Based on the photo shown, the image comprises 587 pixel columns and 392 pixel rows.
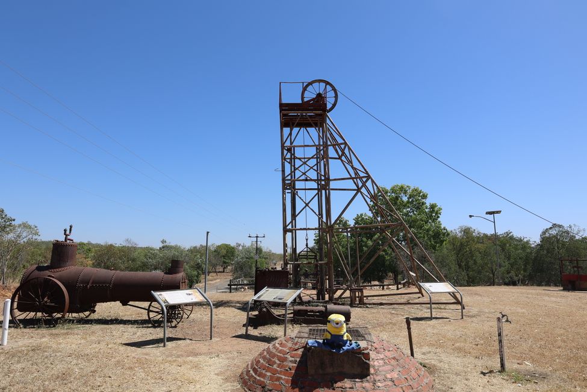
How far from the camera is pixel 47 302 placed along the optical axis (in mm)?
12961

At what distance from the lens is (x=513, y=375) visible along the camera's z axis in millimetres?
7520

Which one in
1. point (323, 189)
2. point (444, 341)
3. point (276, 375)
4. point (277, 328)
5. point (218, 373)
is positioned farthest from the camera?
point (323, 189)

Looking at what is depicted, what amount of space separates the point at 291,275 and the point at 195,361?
1312 cm

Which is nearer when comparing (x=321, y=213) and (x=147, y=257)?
(x=321, y=213)

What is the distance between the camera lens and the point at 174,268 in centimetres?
1464

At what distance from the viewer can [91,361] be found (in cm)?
830

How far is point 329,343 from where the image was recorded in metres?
5.94

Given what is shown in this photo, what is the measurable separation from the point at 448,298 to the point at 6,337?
2101 cm

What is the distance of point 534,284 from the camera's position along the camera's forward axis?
1716 inches

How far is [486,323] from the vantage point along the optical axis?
13.3 m

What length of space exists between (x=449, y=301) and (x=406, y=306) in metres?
3.33

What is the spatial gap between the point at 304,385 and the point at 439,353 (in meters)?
5.26

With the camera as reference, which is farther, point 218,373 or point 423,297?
point 423,297

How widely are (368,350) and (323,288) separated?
42.0 ft

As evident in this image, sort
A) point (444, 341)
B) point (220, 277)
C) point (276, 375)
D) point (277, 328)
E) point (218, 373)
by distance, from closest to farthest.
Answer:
point (276, 375), point (218, 373), point (444, 341), point (277, 328), point (220, 277)

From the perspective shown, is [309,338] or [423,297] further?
[423,297]

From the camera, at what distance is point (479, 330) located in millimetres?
12188

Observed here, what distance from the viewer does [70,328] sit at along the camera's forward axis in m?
12.5

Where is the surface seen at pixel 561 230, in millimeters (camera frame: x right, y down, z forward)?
(32967, 4260, 43656)

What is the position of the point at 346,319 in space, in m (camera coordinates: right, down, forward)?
(1.82, 4.26, 12.20)

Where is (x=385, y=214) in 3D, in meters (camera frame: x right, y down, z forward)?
(5.03, 1.00, 19.39)

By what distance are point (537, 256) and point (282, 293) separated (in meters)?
44.6
